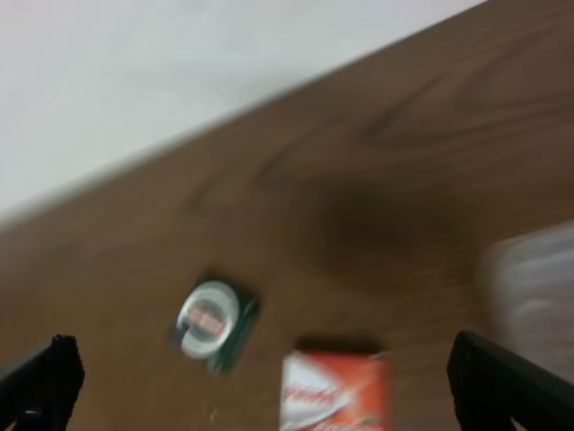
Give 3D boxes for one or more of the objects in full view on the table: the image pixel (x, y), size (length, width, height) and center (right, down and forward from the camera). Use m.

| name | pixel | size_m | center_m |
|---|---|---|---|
| small green box | [217, 320] | [0.072, 0.062, 0.026] | [-0.061, 0.097, 0.347] |

